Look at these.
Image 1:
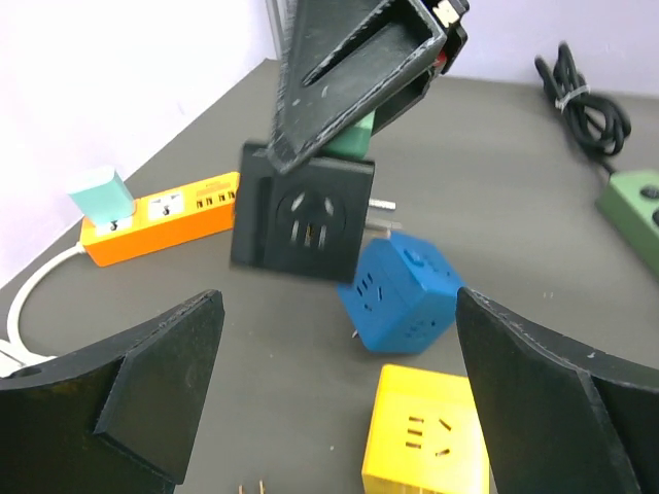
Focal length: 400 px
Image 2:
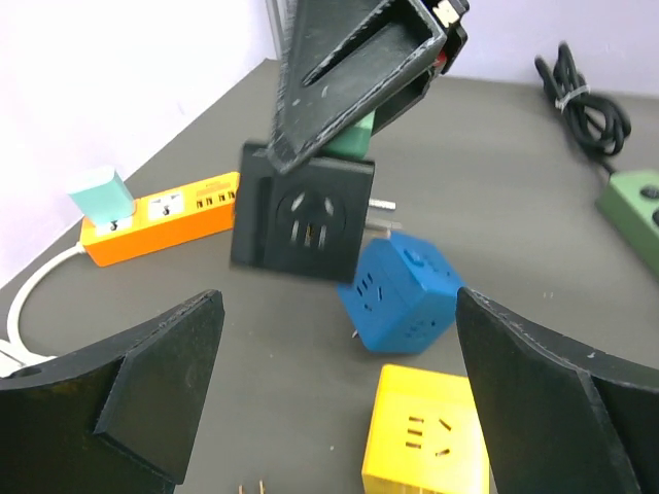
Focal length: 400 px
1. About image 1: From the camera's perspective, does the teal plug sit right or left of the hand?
left
